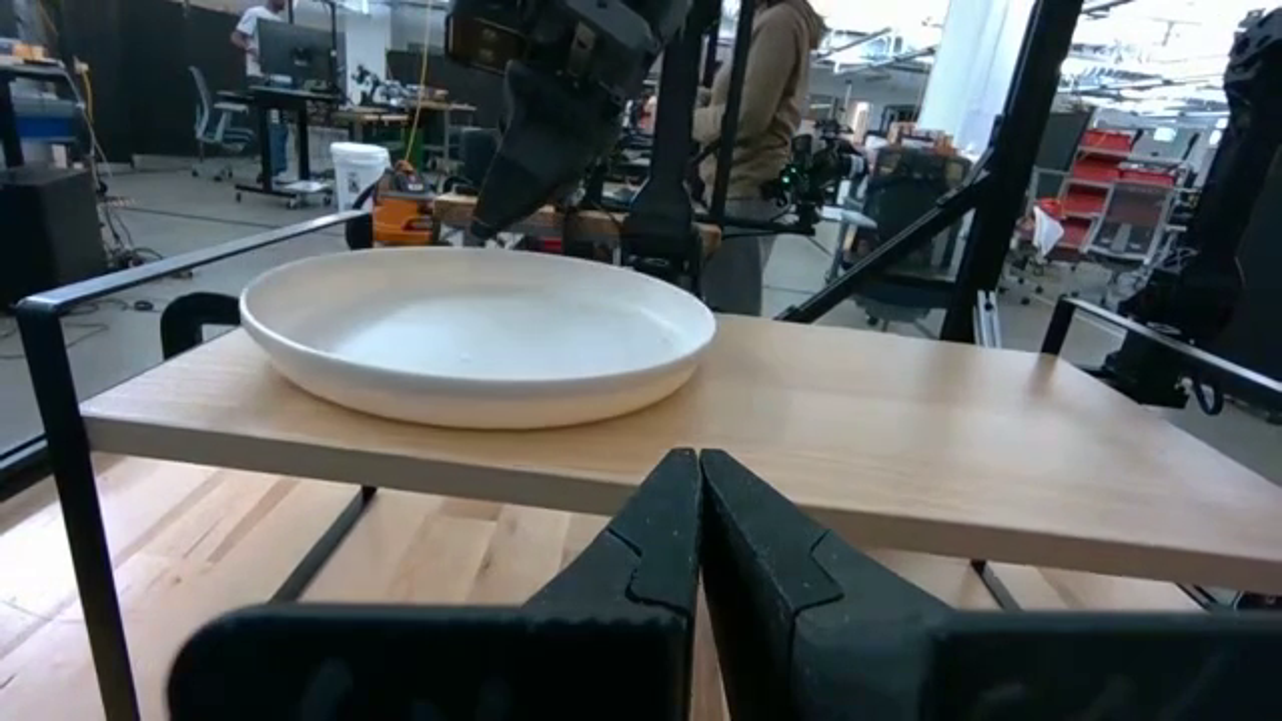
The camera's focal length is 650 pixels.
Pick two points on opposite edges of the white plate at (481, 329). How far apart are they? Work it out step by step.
True span ≈ 16.1 cm
Opposite edges: (246, 328), (708, 347)
Apparent span = √((708 - 246)² + (347 - 328)²) = 462 px
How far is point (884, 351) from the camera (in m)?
0.361
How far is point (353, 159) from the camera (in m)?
5.112
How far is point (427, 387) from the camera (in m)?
0.194
